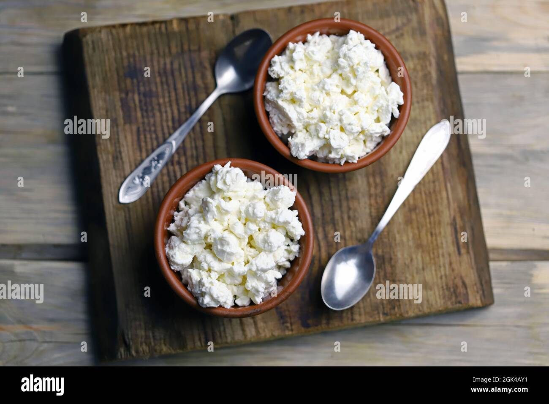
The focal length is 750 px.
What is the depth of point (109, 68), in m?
0.501
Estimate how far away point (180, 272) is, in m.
0.448
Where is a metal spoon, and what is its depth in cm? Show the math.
Location: (360, 257)
Endpoints: (328, 306), (447, 121)
Span in pixels = √((447 − 328)² + (306 − 121)²) = 220 px
Actual span ≈ 14.4 cm
Distance from the camera = focal length × actual span ÷ span in pixels = 750 × 14.4 ÷ 220 = 49.1 cm
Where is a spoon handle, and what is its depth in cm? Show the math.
Location: (417, 170)
Endpoints: (368, 245), (447, 121)
Span in pixels = √((447 − 368)² + (245 − 121)²) = 147 px
Actual span ≈ 9.7 cm
Distance from the camera = focal length × actual span ÷ span in pixels = 750 × 9.7 ÷ 147 = 49.5 cm
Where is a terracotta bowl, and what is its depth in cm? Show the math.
Location: (168, 219)
Endpoints: (162, 201), (302, 278)
Span in pixels = √((302 − 162)² + (278 − 201)²) = 160 px
Actual span ≈ 9.4 cm
Distance from the camera = focal length × actual span ÷ span in pixels = 750 × 9.4 ÷ 160 = 44.1 cm
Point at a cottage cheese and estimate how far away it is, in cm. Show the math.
Location: (234, 238)
Endpoints: (201, 305), (260, 183)
Span in pixels = √((260 − 201)² + (305 − 183)²) = 136 px
Actual span ≈ 7.8 cm
Distance from the camera = focal length × actual span ÷ span in pixels = 750 × 7.8 ÷ 136 = 43.0 cm
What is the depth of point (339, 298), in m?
0.490
